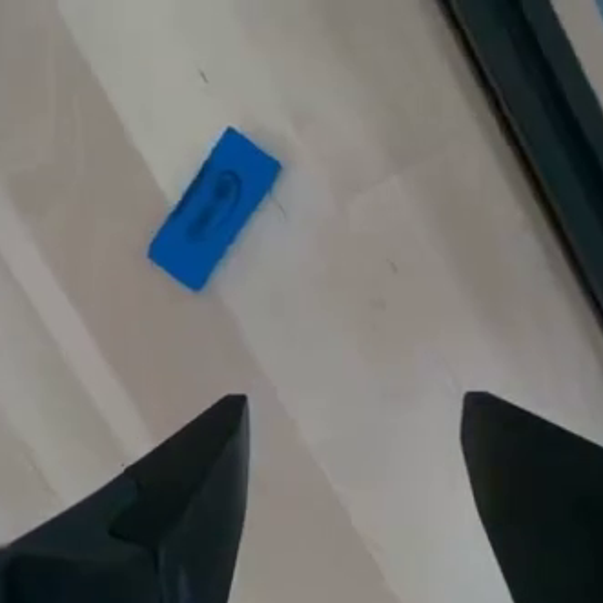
What is the longest dimension of the small blue eraser? A rough figure will do. Write numbers in words. -> five centimetres
For my lab report, what is the width of the small blue eraser? A rough figure will do. Write numbers in words. -> two centimetres
depth from camera for the small blue eraser
A rough figure will do. Write numbers in words. -> eighteen centimetres
